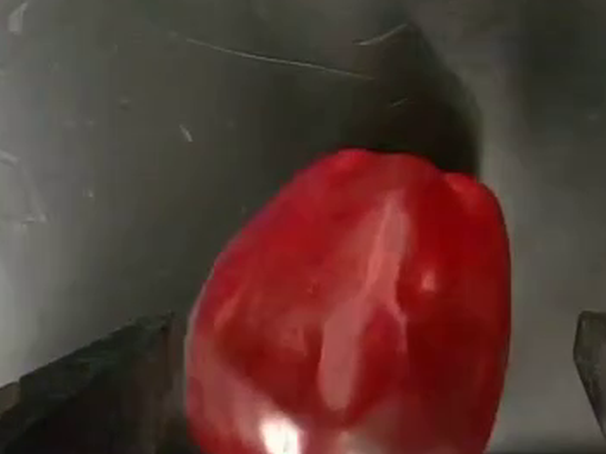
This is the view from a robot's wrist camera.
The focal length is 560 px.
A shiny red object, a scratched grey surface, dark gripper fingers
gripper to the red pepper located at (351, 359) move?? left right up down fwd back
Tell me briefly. 0.6 cm to the left, 0.1 cm down and 0.8 cm back in the hand's frame.
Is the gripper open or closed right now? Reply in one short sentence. The gripper is open, with its fingers apart.
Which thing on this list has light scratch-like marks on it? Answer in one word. Surface
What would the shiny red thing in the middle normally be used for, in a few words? Eating or cooking
